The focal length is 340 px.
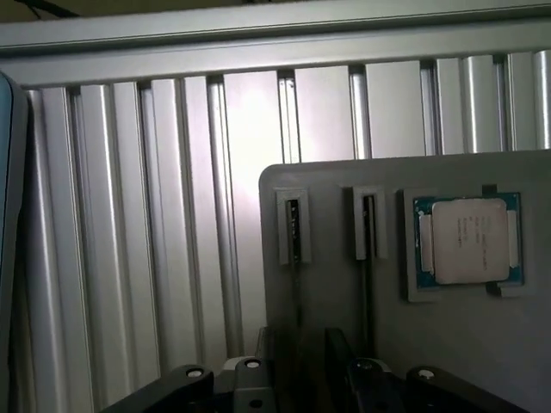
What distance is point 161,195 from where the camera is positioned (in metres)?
0.188

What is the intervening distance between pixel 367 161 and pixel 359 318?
0.275ft

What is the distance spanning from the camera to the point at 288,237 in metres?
0.161

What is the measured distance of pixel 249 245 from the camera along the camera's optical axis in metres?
0.187

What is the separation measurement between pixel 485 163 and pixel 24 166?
251mm

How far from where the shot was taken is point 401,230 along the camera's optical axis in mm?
177

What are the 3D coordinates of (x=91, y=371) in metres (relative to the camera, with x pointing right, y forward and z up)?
(-0.103, 0.188, -0.090)

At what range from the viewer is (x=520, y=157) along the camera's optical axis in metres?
0.179

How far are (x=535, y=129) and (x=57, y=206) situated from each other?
0.886ft

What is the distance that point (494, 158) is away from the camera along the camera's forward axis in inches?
7.04

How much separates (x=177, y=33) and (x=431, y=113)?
14.7 cm

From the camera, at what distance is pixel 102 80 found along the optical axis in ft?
0.611

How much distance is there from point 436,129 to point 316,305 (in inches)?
4.63

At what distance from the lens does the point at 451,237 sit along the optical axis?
0.166 m

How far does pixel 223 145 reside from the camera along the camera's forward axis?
0.189 m

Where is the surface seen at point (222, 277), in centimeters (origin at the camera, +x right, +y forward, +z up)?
(-2.9, 19.0, -3.8)

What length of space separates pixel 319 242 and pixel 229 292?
0.059 meters

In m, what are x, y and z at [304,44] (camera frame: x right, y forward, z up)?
(0.016, 0.186, 0.092)
